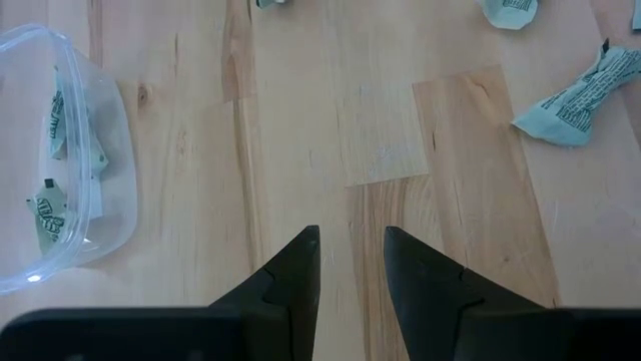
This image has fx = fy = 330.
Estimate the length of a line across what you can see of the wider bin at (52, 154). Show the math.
Actual size ≈ 12.8 cm
Opposite edges: (68, 40), (68, 266)
Size in pixels = 266 - 40 = 226 px
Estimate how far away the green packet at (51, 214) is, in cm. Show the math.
Actual size ≈ 1.9 cm
Opposite edges: (35, 219), (66, 210)
Size in pixels = √((66 - 35)² + (219 - 210)²) = 32 px
Depth = focal length × actual size / size in pixels = 330 × 1.9 / 32 = 19.6 cm
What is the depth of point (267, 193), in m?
0.18
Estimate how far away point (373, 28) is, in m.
0.18
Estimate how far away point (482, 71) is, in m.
0.16
